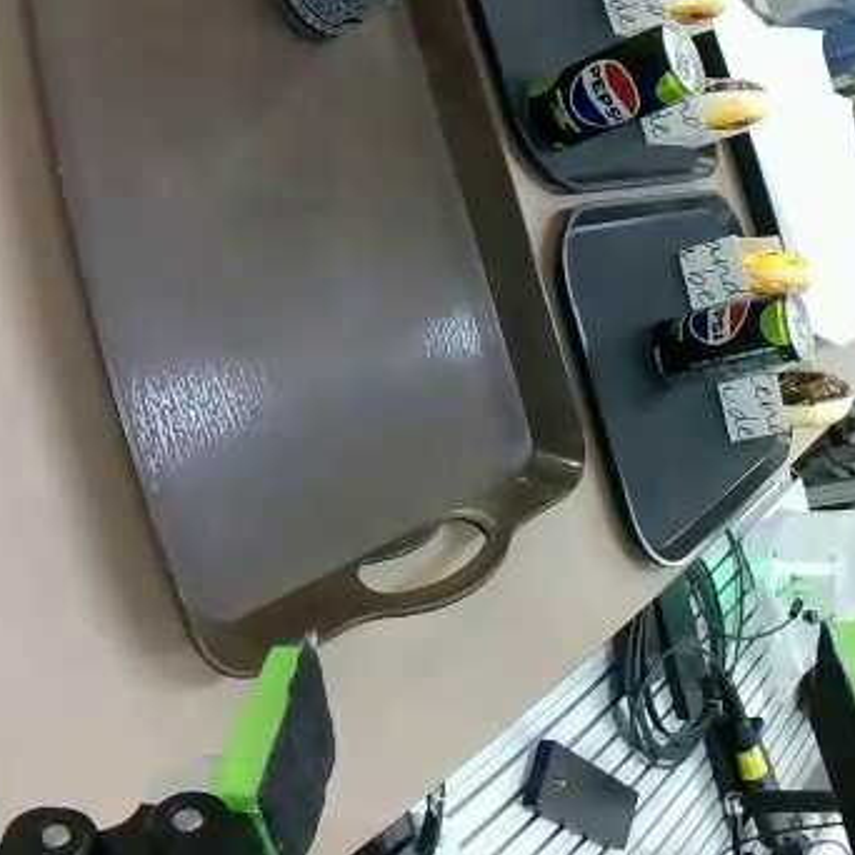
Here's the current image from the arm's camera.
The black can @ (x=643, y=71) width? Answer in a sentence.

The true width of the black can @ (x=643, y=71) is 5 centimetres.

